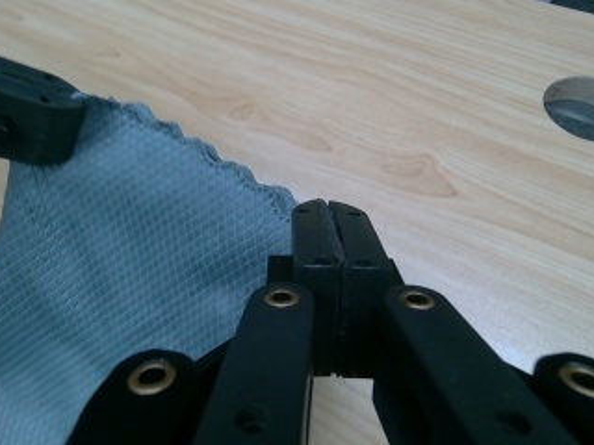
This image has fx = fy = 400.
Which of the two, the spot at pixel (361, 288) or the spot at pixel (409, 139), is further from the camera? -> the spot at pixel (409, 139)
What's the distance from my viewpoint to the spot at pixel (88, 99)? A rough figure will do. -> 12 cm
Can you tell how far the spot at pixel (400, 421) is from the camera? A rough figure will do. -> 7 cm
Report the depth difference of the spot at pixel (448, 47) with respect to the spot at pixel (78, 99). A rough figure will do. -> 13 cm
